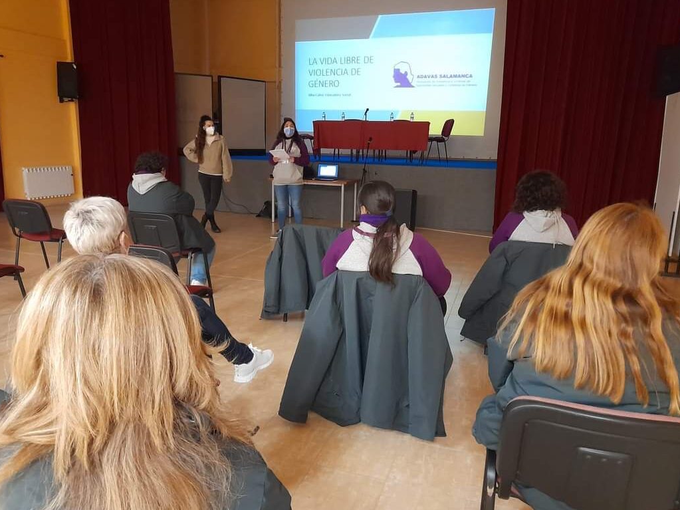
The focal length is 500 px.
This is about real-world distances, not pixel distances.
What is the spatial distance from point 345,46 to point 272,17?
1.85m

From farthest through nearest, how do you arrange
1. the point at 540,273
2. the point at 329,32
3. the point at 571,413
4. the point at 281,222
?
the point at 329,32, the point at 281,222, the point at 540,273, the point at 571,413

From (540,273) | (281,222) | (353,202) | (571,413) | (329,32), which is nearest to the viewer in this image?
(571,413)

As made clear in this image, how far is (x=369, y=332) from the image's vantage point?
6.80ft

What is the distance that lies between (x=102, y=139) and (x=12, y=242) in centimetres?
313

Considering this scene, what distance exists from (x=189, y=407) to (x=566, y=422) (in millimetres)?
787

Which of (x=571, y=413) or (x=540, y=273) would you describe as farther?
(x=540, y=273)

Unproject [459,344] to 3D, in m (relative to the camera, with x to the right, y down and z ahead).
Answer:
(0.75, 0.56, 3.14)

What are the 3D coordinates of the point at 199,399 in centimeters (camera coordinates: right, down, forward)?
(-21, 22, 75)

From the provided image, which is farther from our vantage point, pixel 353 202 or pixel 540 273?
pixel 353 202

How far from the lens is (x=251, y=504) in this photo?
2.48ft

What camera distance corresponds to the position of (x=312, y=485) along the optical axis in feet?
5.93

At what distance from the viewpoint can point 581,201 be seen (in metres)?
6.67

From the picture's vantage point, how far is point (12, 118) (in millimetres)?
7035

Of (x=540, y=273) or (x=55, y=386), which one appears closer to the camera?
(x=55, y=386)

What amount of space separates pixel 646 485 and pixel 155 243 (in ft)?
10.5

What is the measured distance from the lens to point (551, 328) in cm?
120

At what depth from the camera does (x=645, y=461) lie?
1.06 metres

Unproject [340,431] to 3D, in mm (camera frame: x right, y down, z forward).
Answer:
(0, 765, 2154)

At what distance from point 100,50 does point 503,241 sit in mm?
7575

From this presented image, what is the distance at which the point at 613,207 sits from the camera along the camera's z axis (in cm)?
128

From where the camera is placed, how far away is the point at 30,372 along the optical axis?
71 cm

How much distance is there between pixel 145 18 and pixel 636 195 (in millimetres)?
8022
